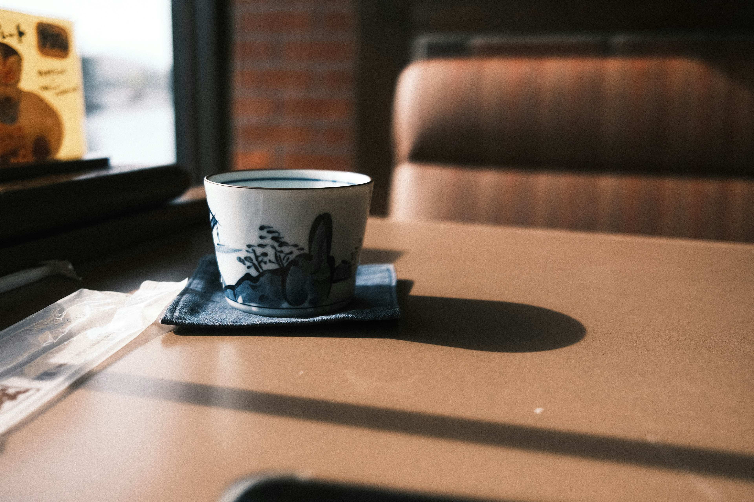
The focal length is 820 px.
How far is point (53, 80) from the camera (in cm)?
50.5
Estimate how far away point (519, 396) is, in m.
0.33
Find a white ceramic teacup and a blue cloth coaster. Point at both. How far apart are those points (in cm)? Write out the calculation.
White ceramic teacup: pixel (289, 237), depth ≈ 37.7 cm
Blue cloth coaster: pixel (223, 315), depth ≈ 38.9 cm
Difference across the image ≈ 4.9 cm
Depth difference = 38.9 − 37.7 = 1.2 cm
Total distance = √(difference across the image² + depth difference²) = √(4.9² + 1.2²) = 5.0 cm
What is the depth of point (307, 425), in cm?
30.5
